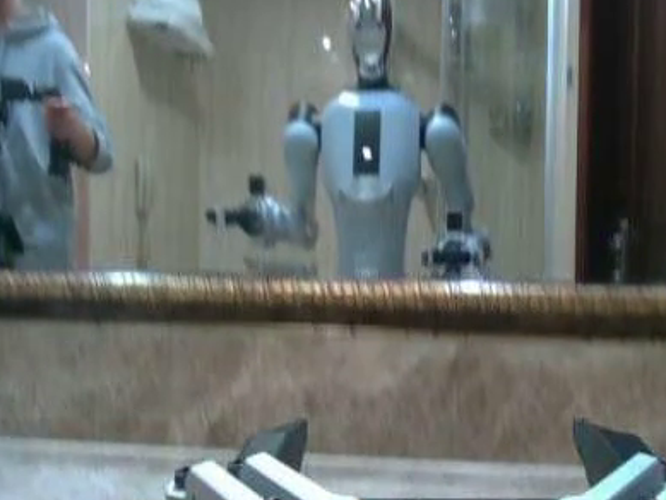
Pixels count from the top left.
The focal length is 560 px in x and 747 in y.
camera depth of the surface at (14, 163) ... 1.65 m
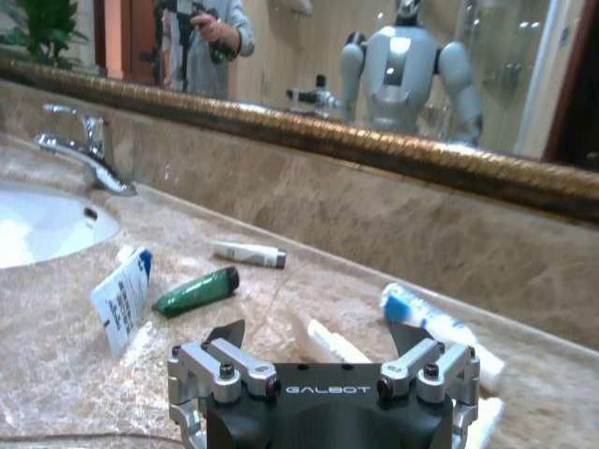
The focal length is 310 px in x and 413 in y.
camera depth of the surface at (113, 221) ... 0.58 m
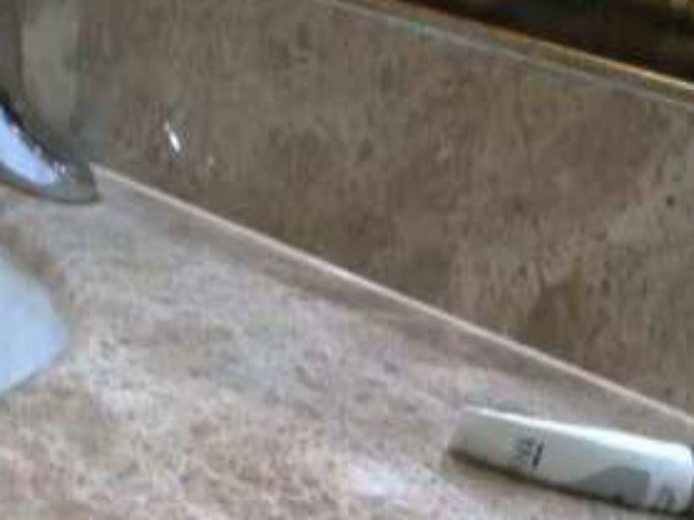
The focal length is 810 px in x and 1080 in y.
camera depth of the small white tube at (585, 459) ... 0.32 m
